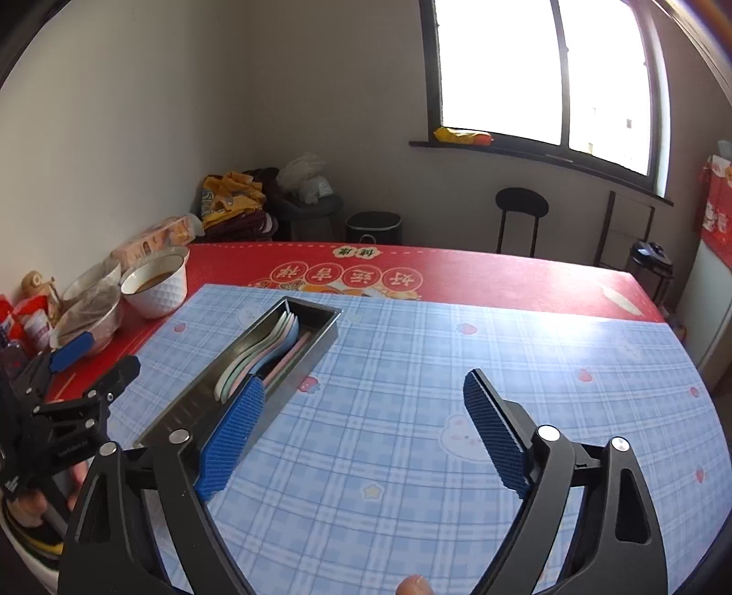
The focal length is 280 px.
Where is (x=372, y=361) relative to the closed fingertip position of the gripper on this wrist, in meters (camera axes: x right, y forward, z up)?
(0.013, 0.206, -0.032)

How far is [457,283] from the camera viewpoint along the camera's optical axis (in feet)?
1.537

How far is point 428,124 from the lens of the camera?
1.006 meters

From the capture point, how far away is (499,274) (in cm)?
48.7

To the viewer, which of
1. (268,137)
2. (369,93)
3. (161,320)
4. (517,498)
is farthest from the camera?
(268,137)

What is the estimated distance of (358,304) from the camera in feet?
1.433

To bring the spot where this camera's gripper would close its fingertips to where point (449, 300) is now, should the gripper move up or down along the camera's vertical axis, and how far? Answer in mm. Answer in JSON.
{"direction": "up", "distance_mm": 42}

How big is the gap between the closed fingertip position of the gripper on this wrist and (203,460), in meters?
0.082

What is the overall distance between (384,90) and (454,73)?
0.365 meters

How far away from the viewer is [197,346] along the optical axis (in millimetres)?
370

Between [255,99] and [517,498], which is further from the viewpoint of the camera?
[255,99]

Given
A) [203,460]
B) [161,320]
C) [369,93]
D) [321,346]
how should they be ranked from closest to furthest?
[203,460]
[321,346]
[161,320]
[369,93]

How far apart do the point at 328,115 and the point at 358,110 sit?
0.459ft

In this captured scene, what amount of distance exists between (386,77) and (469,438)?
1297mm

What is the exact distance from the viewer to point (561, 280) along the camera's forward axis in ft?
1.513

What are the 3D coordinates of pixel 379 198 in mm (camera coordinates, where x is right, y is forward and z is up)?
(85, 1231, 484)

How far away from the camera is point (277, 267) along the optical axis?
56.2cm

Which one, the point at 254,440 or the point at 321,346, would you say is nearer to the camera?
the point at 254,440

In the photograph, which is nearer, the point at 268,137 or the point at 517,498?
the point at 517,498

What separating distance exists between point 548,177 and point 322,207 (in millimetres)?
1023

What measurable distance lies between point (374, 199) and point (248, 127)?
0.734 m

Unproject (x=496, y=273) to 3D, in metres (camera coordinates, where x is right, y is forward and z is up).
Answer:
(0.257, 0.491, 0.058)

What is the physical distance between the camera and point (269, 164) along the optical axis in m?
1.235

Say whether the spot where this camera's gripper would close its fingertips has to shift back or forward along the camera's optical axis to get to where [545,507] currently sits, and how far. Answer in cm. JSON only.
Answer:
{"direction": "back", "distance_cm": 8.9}

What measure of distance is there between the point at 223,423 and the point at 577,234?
1.534m

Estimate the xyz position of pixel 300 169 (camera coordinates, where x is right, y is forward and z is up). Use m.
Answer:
(-0.241, 1.026, 0.541)

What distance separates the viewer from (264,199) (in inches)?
38.65
